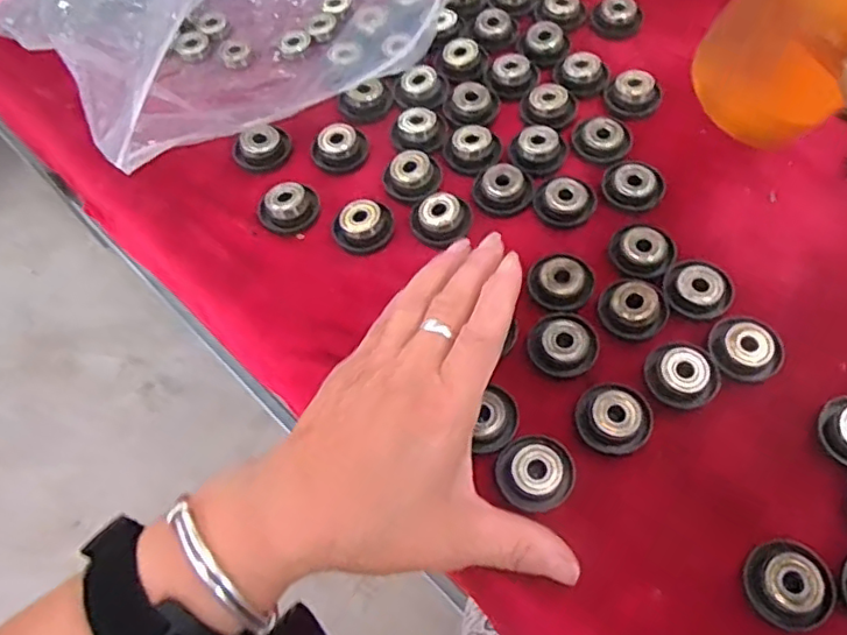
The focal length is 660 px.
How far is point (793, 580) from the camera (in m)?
0.257
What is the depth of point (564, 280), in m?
0.327
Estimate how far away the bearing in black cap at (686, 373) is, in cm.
30.2
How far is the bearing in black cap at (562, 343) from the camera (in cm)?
31.3
